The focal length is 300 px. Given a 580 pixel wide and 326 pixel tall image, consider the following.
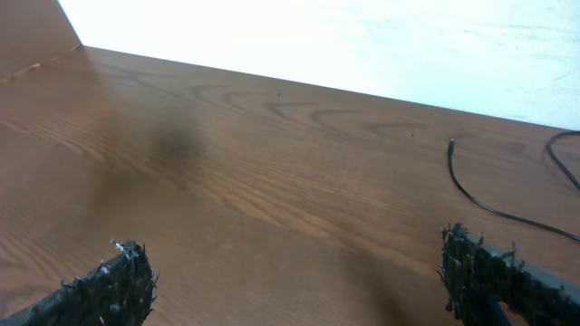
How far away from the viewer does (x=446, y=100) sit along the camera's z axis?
0.540 metres

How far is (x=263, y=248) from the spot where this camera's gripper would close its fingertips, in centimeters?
29.0

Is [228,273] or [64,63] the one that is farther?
[64,63]

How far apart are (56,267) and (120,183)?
0.468 ft

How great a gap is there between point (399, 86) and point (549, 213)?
30.7cm

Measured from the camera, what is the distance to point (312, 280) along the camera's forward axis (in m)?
0.341

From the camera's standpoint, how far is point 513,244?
35.3 cm

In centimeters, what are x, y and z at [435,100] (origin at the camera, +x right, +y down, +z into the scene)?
(27.8, -11.4, 54.9)

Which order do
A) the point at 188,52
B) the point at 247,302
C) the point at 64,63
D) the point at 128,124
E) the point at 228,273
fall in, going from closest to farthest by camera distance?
the point at 247,302 → the point at 228,273 → the point at 128,124 → the point at 188,52 → the point at 64,63

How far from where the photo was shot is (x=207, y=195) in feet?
1.448

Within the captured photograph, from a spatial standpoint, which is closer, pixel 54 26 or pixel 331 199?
pixel 331 199

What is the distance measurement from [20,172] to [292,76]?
0.536 m

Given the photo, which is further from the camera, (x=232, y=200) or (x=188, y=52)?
(x=188, y=52)

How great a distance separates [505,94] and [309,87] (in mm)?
352

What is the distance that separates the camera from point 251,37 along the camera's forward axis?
62.9cm

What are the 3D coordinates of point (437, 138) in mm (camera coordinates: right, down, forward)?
(253, -40, 493)

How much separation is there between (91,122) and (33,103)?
200 millimetres

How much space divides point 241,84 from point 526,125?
548 millimetres

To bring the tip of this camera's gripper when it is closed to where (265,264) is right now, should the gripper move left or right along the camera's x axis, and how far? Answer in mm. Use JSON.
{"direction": "left", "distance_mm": 27}

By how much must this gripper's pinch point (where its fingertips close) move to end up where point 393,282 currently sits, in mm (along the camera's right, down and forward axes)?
(121, 102, 237)

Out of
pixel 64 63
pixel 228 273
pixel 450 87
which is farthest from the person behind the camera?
pixel 64 63

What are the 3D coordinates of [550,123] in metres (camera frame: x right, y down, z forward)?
(0.445, -0.065, 0.492)

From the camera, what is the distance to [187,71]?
72.1 cm

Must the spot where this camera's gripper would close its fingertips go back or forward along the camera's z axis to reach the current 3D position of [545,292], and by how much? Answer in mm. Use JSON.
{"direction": "back", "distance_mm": 37}

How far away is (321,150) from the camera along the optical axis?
1.615 feet

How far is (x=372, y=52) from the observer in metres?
0.541

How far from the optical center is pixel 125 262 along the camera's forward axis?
0.279ft
